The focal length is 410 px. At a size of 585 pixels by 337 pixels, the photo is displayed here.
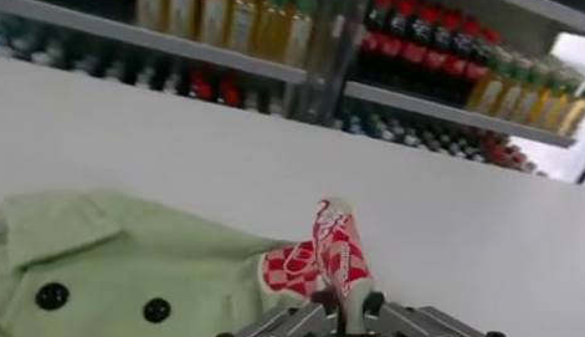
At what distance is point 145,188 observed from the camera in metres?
0.382

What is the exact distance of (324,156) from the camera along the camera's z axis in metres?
0.537

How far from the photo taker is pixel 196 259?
31.3cm

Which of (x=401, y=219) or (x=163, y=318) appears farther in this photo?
(x=401, y=219)

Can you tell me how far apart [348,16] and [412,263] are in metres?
0.732

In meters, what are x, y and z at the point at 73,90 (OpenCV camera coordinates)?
(-0.253, -0.089, 0.500)

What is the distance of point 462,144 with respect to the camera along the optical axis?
1430 mm

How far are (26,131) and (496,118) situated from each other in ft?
4.125

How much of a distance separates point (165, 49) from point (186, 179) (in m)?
0.730

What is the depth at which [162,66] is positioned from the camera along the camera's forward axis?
124.6 cm

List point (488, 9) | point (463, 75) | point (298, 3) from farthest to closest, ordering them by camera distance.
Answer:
point (488, 9) > point (463, 75) > point (298, 3)

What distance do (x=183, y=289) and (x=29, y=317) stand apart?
0.089m

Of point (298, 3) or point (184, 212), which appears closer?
point (184, 212)

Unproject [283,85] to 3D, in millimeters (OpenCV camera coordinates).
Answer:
(-26, -267, 1359)

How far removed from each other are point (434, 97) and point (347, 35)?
0.399m

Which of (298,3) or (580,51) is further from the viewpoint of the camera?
(580,51)

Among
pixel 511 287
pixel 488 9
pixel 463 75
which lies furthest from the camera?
pixel 488 9

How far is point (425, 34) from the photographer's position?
1136mm

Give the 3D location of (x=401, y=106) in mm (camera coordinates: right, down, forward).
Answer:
(325, -182, 1208)

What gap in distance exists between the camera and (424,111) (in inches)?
48.14

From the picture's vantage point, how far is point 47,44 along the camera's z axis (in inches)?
44.54

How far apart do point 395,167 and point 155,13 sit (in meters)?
0.740

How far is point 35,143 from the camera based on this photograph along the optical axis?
393mm
